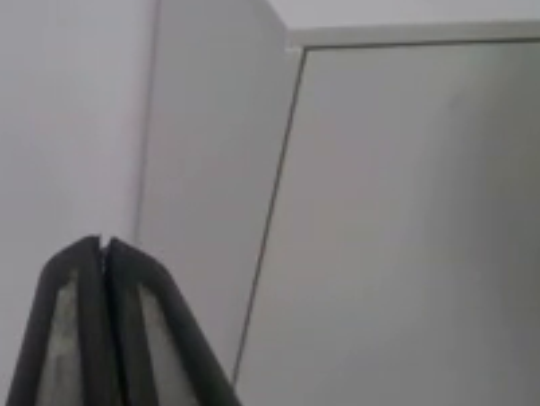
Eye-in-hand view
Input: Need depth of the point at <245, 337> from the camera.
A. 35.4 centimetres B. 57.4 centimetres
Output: B
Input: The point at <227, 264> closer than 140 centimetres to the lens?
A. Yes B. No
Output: A
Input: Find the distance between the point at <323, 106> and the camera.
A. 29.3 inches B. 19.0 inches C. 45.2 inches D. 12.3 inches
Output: B
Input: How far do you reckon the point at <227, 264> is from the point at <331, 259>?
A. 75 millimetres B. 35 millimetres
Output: A
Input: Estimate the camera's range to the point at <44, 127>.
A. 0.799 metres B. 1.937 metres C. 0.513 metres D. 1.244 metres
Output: A
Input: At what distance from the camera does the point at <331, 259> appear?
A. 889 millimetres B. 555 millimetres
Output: B
